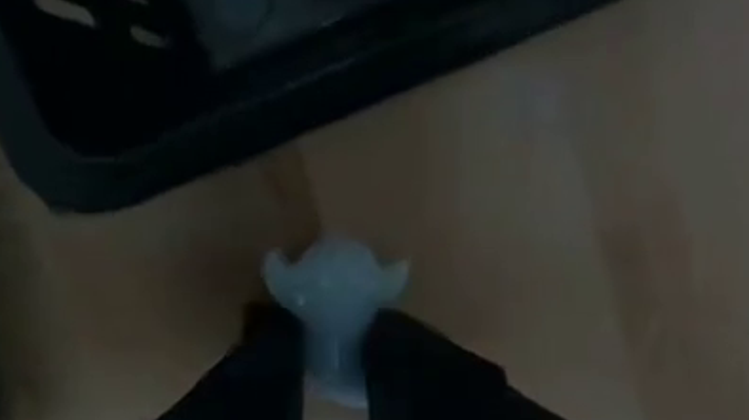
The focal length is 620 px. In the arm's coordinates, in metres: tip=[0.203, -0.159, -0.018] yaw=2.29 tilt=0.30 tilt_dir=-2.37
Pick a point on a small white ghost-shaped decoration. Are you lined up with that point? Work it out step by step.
Small white ghost-shaped decoration: pixel (335, 287)
Where the gripper would land: (348, 337)
Offset right in the picture ≈ -0.003 m
Offset up in the picture ≈ 0.010 m
Picture right, in the arm's axes = (cos(yaw), sin(yaw)) = (cos(2.29), sin(2.29)) = (-0.659, 0.752)
Picture up, in the arm's axes = (-sin(yaw), cos(yaw)) = (-0.752, -0.659)
Move = offset right × picture right + offset up × picture up = -0.003 × (-0.659, 0.752) + 0.010 × (-0.752, -0.659) = (-0.006, -0.009) m
Goal = tip + move = (0.203, -0.159) + (-0.006, -0.009) = (0.197, -0.168) m
Distance to move = √((-0.006)² + (-0.009)²) = 0.011 m
Lined up (within 0.02 m)? 0.011 < 0.02, so yes
